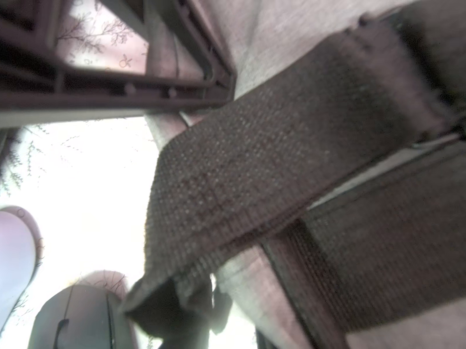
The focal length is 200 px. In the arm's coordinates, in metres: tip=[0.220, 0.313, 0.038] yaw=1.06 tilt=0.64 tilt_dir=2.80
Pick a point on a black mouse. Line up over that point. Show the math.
Black mouse: pixel (81, 320)
Going straight down, the gripper lands at: (238, 267)
Offset right in the image ≈ -0.089 m
Offset up in the image ≈ -0.026 m
Image right, in the arm's axes = (cos(yaw), sin(yaw)) = (cos(1.06), sin(1.06)) = (0.489, 0.872)
Image up, in the arm's axes = (-sin(yaw), cos(yaw)) = (-0.872, 0.489)
Move = offset right × image right + offset up × image up = -0.089 × (0.489, 0.872) + (-0.026) × (-0.872, 0.489) = (-0.021, -0.090) m
Target = tip + move = (0.220, 0.313) + (-0.021, -0.090) = (0.199, 0.223) m
Distance to move = √((-0.021)² + (-0.090)²) = 0.092 m
Lined up to begin with (within 0.02 m)? 0.092 ≥ 0.02, so no
